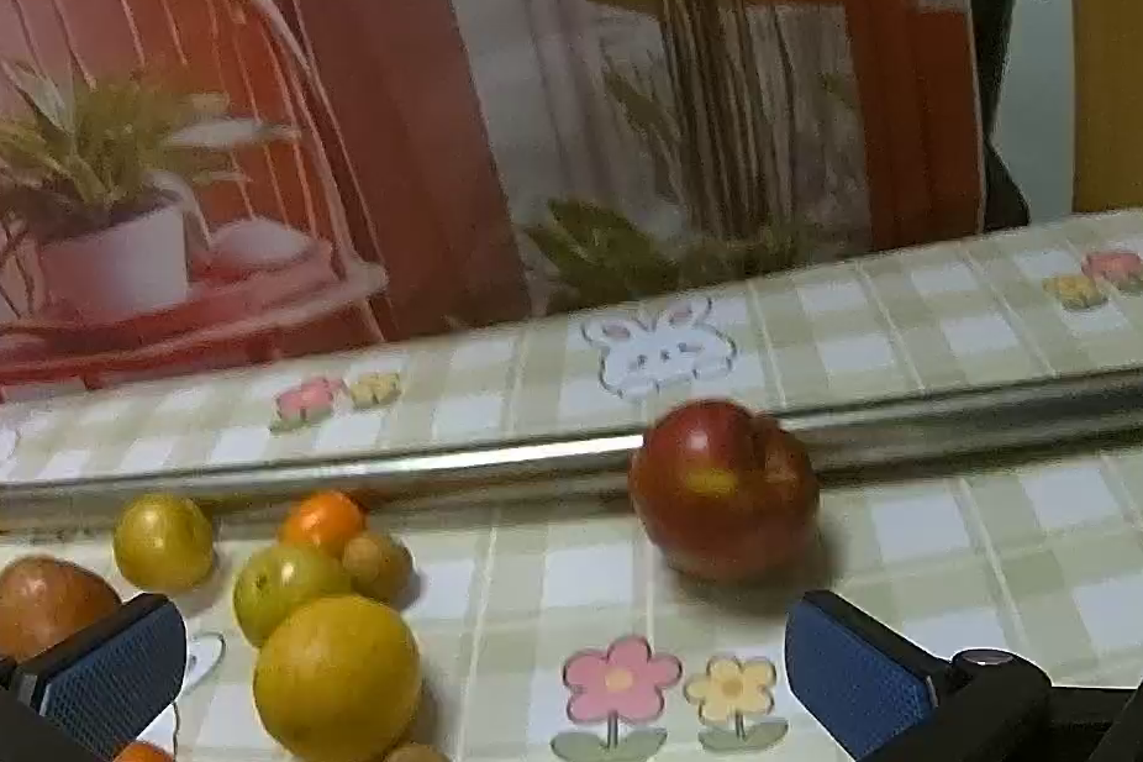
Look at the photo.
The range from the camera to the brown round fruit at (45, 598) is 13.4in.
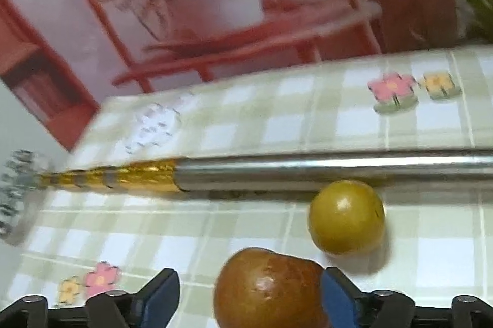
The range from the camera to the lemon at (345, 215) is 7.9in.
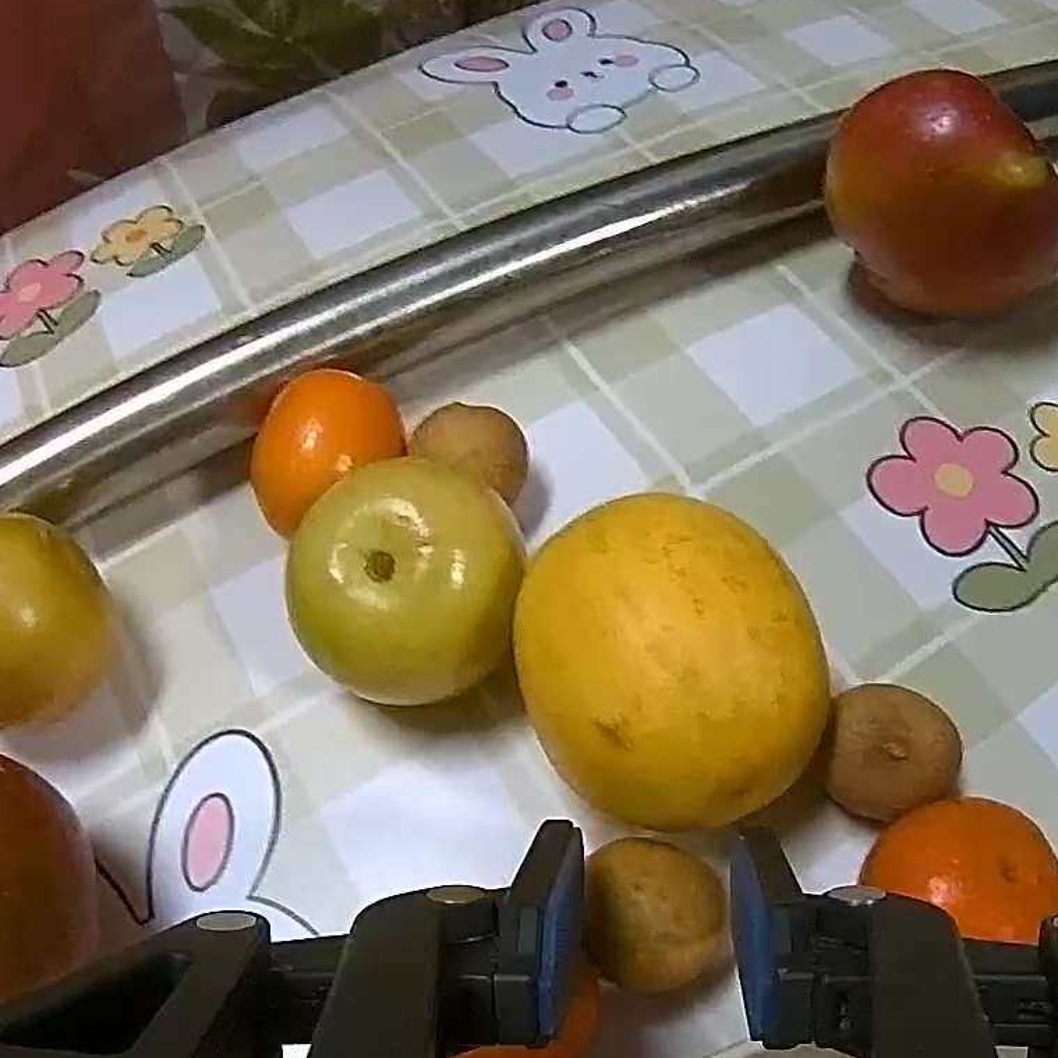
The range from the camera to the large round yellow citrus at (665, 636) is 6.4in.
